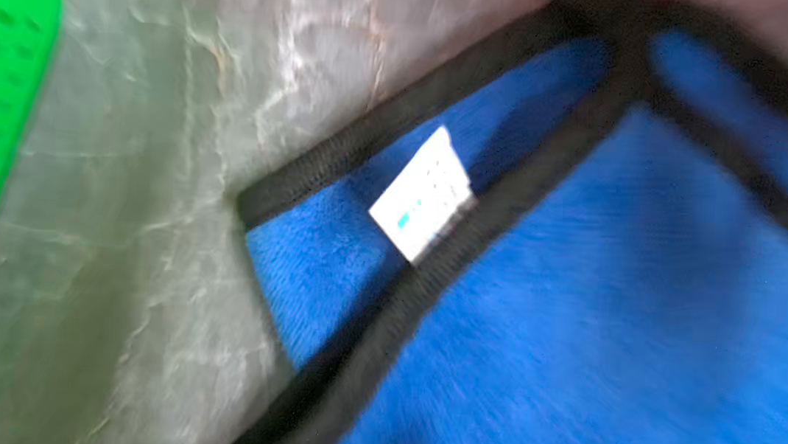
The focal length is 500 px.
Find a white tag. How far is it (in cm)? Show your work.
Location: (424, 192)
Endpoints: (386, 235), (459, 159)
Size in the image = √((459 − 386)² + (235 − 159)²) = 105 px
Physical size ≈ 2.6 cm
Depth = focal length × physical size ÷ size in the image = 500 × 2.6 ÷ 105 = 12.4 cm
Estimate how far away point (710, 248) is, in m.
0.115
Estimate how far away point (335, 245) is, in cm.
12.5
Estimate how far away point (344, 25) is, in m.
0.143
